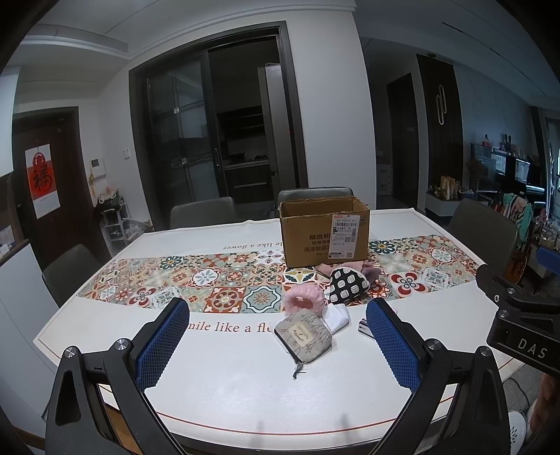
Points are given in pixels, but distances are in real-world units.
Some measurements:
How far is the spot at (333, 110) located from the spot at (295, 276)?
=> approximately 4.7 feet
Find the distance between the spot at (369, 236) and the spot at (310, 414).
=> approximately 2.0 feet
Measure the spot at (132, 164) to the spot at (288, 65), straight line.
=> approximately 5.5 feet
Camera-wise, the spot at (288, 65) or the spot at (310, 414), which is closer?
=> the spot at (310, 414)
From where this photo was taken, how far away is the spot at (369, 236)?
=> approximately 2.3 feet
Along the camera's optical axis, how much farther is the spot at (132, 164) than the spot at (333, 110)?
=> approximately 0.8 feet
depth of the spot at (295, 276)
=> approximately 1.8 feet
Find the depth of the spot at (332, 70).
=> approximately 4.1 feet
